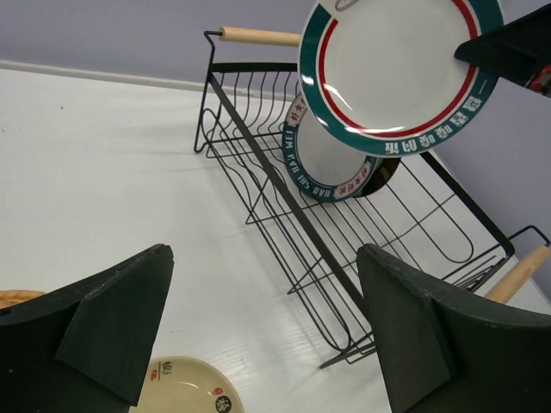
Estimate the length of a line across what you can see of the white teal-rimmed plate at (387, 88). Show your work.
True size: about 19.9 cm
Opposite edges: (300, 78), (497, 78)
Size in the image = 497 - 300 = 197 px
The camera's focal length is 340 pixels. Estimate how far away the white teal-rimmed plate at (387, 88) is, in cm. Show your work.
Distance from the camera = focal length * true size / size in the image = 340 * 19.9 / 197 = 34.3 cm
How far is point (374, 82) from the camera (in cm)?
38.2
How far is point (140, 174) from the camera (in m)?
0.499
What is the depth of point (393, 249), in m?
0.610
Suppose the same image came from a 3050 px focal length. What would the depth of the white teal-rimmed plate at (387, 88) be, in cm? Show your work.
Distance from the camera = focal length * true size / size in the image = 3050 * 19.9 / 197 = 308.1 cm
